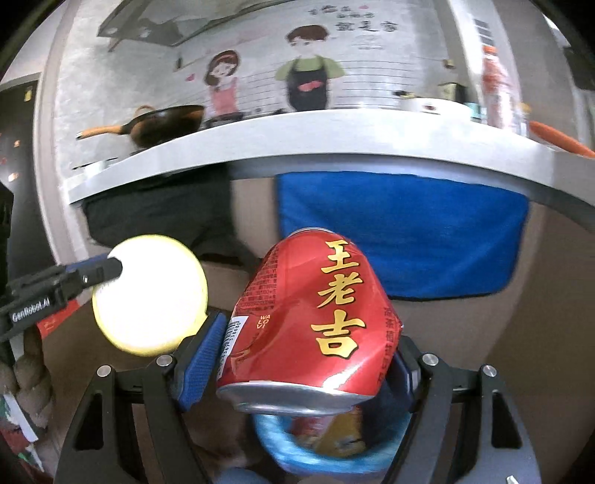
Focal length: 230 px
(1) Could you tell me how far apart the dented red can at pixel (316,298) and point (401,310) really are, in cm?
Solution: 28.4 cm
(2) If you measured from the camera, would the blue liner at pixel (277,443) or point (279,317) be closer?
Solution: point (279,317)
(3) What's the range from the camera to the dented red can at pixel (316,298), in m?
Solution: 0.096 m
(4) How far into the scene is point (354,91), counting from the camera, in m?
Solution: 0.653 m
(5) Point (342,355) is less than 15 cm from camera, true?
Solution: yes
